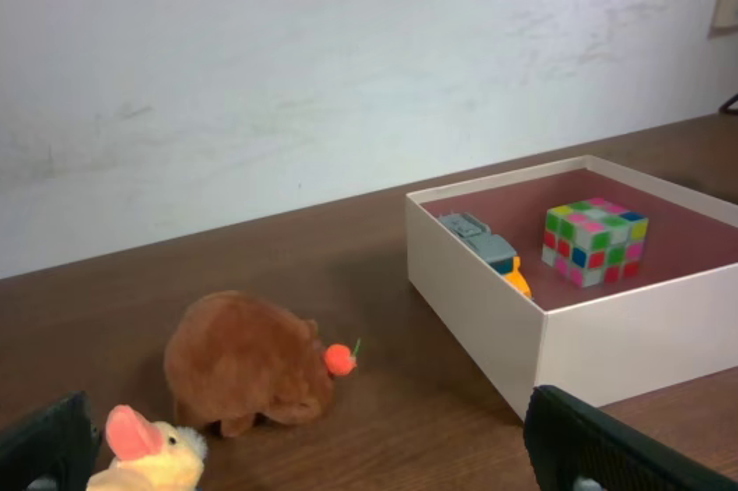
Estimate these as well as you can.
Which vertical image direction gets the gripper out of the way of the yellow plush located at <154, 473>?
up

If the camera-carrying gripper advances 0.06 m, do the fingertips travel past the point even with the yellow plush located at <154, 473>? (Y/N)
N

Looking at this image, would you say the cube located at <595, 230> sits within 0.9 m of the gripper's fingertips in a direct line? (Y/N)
Y

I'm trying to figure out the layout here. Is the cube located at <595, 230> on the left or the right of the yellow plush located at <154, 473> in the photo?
right

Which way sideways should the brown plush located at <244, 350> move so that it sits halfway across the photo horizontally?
right

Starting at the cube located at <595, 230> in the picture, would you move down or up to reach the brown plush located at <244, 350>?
down

